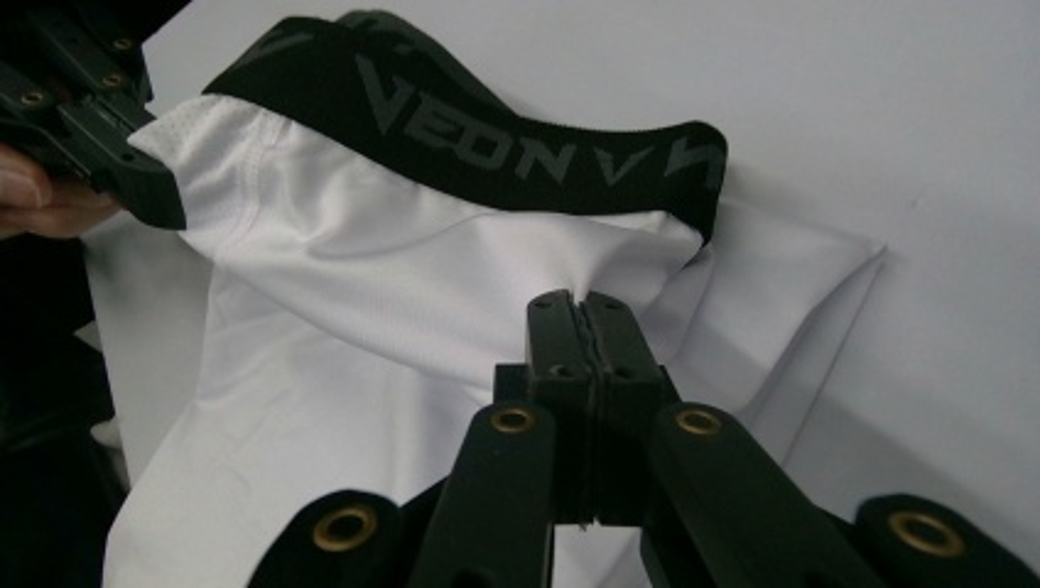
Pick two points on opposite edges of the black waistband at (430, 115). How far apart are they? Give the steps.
Physical size: about 13.1 cm
Edge pixels: (239, 59), (716, 200)
Apparent size = sqrt((716 - 239)^2 + (200 - 59)^2) = 497 px
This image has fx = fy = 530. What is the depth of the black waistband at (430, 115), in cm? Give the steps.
Distance from the camera = focal length * physical size / apparent size = 530 * 13.1 / 497 = 14.0 cm
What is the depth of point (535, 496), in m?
0.06
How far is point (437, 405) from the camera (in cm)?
17.3
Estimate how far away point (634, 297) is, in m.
0.13
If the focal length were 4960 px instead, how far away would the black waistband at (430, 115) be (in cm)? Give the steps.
Distance from the camera = focal length * physical size / apparent size = 4960 * 13.1 / 497 = 130.7 cm
